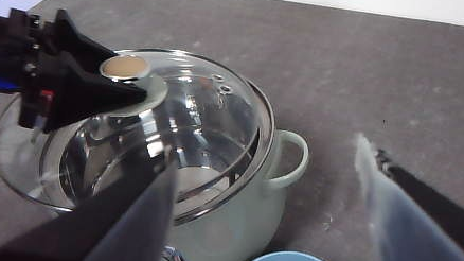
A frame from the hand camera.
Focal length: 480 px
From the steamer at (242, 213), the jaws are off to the right as seen in the photo.
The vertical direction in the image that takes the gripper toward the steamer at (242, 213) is down.
